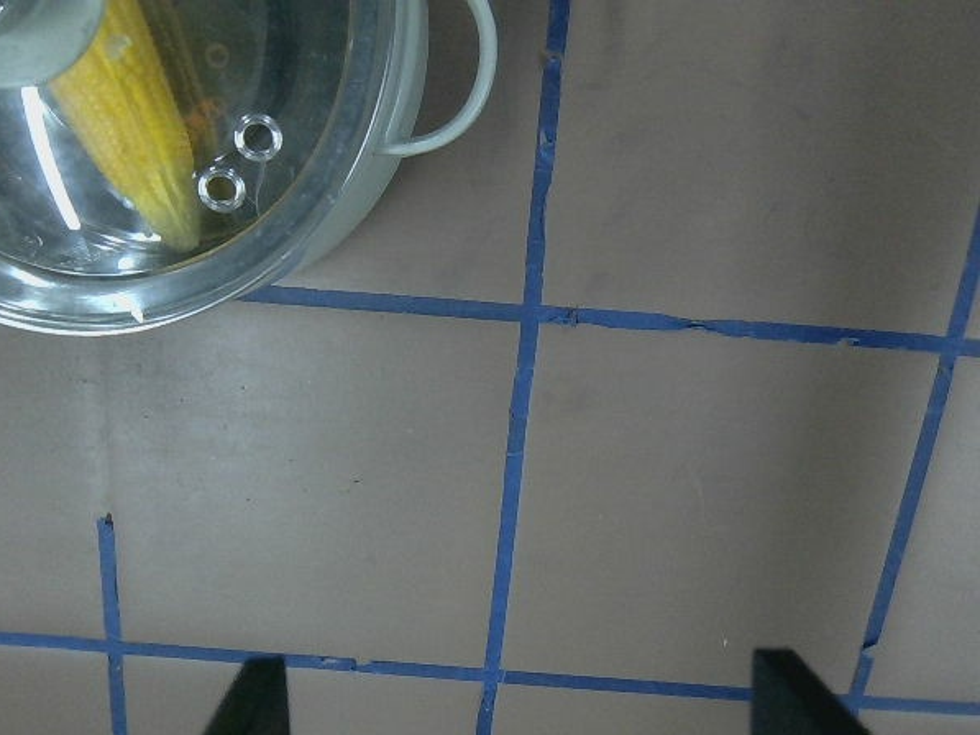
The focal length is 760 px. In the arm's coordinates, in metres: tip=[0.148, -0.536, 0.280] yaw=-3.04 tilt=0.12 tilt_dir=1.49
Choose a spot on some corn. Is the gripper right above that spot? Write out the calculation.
Corn: pixel (133, 123)
Spot straight below the gripper: (489, 382)
Offset right in the image ≈ -0.146 m
Offset up in the image ≈ 0.135 m
Image right, in the arm's axes = (cos(yaw), sin(yaw)) = (cos(-3.04), sin(-3.04)) = (-0.995, -0.101)
Image up, in the arm's axes = (-sin(yaw), cos(yaw)) = (0.101, -0.995)
Move = offset right * image right + offset up * image up = -0.146 * (-0.995, -0.101) + 0.135 * (0.101, -0.995) = (0.159, -0.120) m
New position = tip + move = (0.148, -0.536) + (0.159, -0.120) = (0.307, -0.656) m
Length of the move = sqrt(0.159^2 + (-0.120)^2) = 0.199 m
Lined up (within 0.02 m)? 0.199 >= 0.02, so no
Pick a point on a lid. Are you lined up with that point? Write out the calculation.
Lid: pixel (27, 246)
Spot straight below the gripper: (489, 382)
Offset right in the image ≈ -0.186 m
Offset up in the image ≈ 0.085 m
Image right, in the arm's axes = (cos(yaw), sin(yaw)) = (cos(-3.04), sin(-3.04)) = (-0.995, -0.101)
Image up, in the arm's axes = (-sin(yaw), cos(yaw)) = (0.101, -0.995)
Move = offset right * image right + offset up * image up = -0.186 * (-0.995, -0.101) + 0.085 * (0.101, -0.995) = (0.194, -0.066) m
New position = tip + move = (0.148, -0.536) + (0.194, -0.066) = (0.342, -0.602) m
Length of the move = sqrt(0.194^2 + (-0.066)^2) = 0.205 m
Lined up (within 0.02 m)? 0.205 >= 0.02, so no
